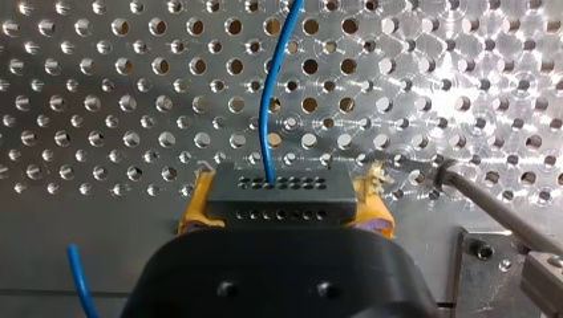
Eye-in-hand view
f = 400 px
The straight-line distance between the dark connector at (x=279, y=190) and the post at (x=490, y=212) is 106 mm.
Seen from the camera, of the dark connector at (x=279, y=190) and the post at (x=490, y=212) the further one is the post.
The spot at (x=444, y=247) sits 232 mm from the camera.
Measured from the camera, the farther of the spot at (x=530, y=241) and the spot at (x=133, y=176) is the spot at (x=133, y=176).
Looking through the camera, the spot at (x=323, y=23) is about 205 mm away.
